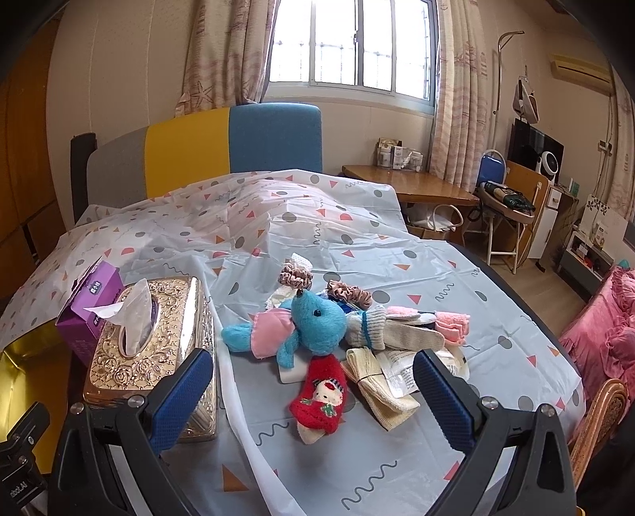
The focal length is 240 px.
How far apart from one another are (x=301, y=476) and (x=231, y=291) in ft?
0.946

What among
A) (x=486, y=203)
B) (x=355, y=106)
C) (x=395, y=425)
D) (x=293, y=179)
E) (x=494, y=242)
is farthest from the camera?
(x=494, y=242)

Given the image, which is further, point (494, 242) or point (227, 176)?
point (494, 242)

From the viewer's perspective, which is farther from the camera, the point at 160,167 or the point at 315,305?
the point at 160,167

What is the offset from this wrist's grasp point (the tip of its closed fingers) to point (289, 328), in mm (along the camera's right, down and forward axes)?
(-26, 22, 144)

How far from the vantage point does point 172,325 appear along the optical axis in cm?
20.1

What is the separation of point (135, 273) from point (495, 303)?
751mm

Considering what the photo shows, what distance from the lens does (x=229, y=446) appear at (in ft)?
0.645

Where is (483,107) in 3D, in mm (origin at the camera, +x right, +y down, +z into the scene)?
(1040, -1031, 927)

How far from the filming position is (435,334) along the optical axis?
254 millimetres

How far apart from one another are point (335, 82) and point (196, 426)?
1.515 m

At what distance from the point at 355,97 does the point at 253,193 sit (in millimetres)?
972

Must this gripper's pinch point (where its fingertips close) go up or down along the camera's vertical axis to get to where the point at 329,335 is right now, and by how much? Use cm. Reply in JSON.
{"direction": "down", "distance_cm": 2.6}

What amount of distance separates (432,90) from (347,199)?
1.227 meters

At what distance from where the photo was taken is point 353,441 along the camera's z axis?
8.26 inches

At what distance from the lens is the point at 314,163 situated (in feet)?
3.080

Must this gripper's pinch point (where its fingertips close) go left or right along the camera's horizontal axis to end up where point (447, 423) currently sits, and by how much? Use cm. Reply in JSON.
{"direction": "right", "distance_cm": 5.0}

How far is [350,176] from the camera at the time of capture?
1108 millimetres

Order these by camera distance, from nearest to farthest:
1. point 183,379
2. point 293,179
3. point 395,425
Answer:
point 183,379 → point 395,425 → point 293,179

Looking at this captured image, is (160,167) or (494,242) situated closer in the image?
(160,167)

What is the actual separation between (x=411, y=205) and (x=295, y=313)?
951 millimetres

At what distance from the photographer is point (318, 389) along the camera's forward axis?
0.754ft

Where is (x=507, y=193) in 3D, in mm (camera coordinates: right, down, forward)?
(1244, -531, 1109)

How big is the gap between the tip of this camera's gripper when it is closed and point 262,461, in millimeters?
139

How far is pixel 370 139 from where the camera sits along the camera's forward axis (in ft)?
3.935

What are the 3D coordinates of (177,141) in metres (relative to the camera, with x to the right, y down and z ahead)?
(-0.552, -0.558, 0.775)

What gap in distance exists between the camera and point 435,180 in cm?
112.6
